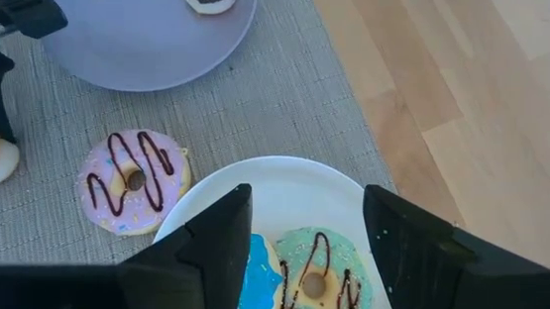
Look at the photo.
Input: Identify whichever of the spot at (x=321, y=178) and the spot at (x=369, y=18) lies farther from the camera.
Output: the spot at (x=369, y=18)
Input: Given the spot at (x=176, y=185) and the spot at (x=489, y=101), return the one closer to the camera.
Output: the spot at (x=176, y=185)
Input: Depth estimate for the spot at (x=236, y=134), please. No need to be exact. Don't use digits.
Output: twenty-nine centimetres
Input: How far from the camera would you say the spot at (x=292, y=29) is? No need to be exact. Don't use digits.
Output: thirty-two centimetres
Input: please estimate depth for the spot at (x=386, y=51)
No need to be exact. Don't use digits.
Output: thirty-two centimetres
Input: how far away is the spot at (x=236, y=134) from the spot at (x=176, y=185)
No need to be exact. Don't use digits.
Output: seven centimetres
